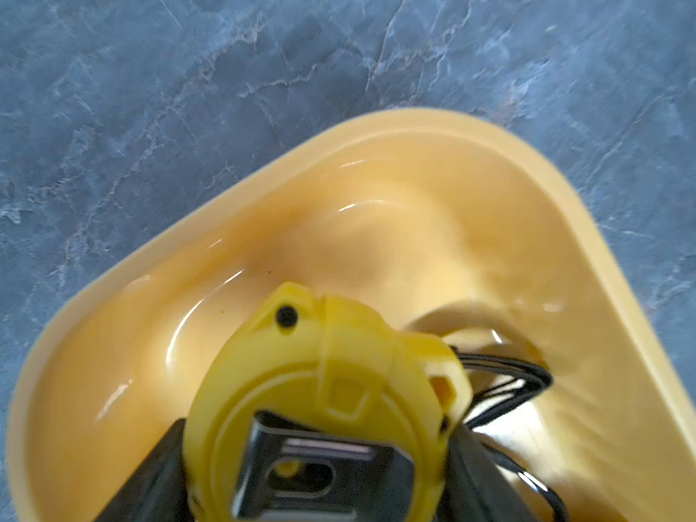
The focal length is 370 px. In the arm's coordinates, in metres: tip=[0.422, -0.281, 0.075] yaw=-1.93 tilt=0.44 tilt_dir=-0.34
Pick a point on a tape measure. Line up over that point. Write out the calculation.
Tape measure: pixel (316, 360)
Spot straight below the gripper: (311, 443)
Error right in the image ≈ 0.002 m
Error up in the image ≈ 0.027 m
Image right, in the arm's axes = (cos(yaw), sin(yaw)) = (cos(-1.93), sin(-1.93)) = (-0.352, -0.936)
Image up, in the arm's axes = (-sin(yaw), cos(yaw)) = (0.936, -0.352)
Move = error right * image right + error up * image up = 0.002 * (-0.352, -0.936) + 0.027 * (0.936, -0.352) = (0.025, -0.011) m
Goal = tip + move = (0.422, -0.281) + (0.025, -0.011) = (0.447, -0.292) m
Length of the move = sqrt(0.025^2 + (-0.011)^2) = 0.027 m
Lined up to begin with (within 0.02 m)? 0.027 >= 0.02, so no
